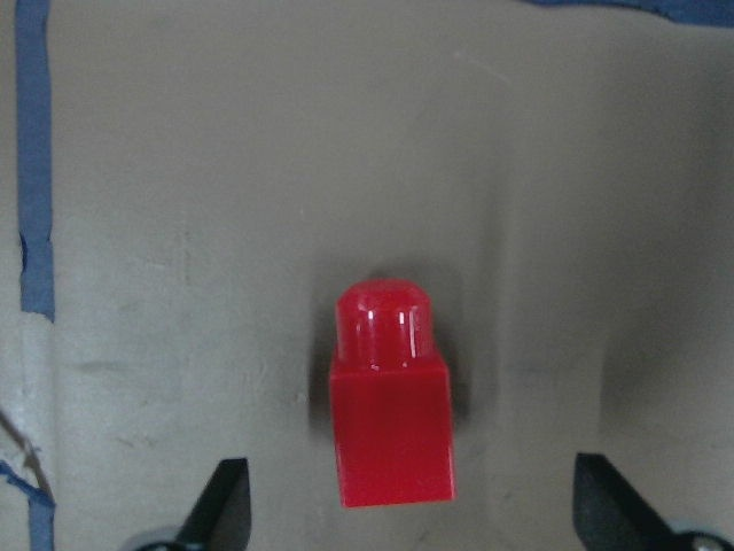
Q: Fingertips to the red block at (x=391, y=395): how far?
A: Distance is 3.5 centimetres.
